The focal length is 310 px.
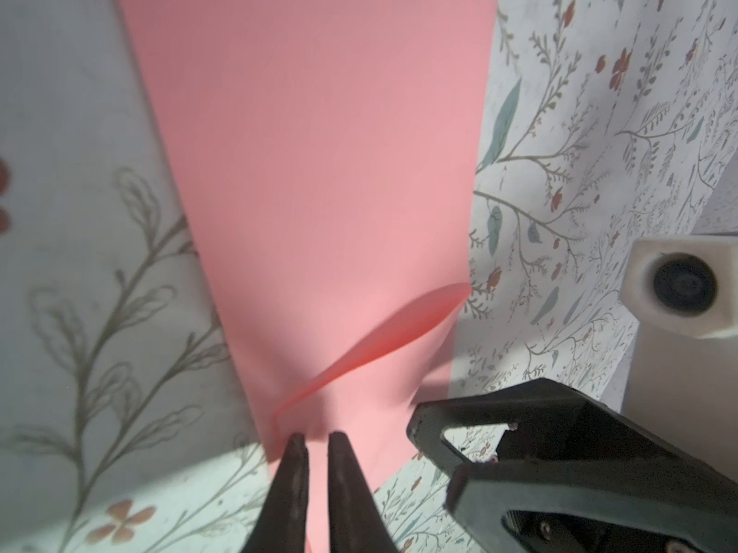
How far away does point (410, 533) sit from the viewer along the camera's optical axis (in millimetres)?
220

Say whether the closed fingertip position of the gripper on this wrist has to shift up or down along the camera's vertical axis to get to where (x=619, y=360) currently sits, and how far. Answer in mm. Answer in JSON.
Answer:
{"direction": "down", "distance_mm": 76}

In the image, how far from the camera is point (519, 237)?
16.2 centimetres

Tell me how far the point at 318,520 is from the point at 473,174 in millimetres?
139

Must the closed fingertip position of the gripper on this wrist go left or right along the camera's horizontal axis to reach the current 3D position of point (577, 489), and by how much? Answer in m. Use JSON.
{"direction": "right", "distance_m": 0.075}

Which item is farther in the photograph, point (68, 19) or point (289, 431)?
point (289, 431)

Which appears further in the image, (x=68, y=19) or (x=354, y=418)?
(x=354, y=418)

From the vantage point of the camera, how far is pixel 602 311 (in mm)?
350

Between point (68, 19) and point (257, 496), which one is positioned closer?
point (68, 19)

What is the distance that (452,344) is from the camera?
0.155 meters

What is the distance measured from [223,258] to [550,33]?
0.437ft

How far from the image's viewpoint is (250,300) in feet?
0.239

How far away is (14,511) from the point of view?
2.09 inches

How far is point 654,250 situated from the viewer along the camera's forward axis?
0.140 m

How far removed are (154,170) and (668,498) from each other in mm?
151

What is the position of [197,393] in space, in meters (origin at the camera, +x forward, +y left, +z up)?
(0.073, 0.044, -0.028)

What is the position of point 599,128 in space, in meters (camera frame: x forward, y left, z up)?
(0.177, -0.114, 0.070)

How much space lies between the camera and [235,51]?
0.053m

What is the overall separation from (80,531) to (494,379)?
0.209m

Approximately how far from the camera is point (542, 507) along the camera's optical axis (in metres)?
0.102

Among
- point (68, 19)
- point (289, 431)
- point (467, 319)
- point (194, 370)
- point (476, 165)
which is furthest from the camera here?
point (467, 319)

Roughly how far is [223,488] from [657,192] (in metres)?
0.385

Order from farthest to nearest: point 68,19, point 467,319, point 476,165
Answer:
point 467,319 → point 476,165 → point 68,19

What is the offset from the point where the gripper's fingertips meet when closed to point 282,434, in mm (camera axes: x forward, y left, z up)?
(2, 12, 3)

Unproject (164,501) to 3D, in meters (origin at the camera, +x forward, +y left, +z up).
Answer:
(0.077, 0.056, -0.058)

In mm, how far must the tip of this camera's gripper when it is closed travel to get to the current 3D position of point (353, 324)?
38

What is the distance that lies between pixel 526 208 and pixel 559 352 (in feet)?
0.628
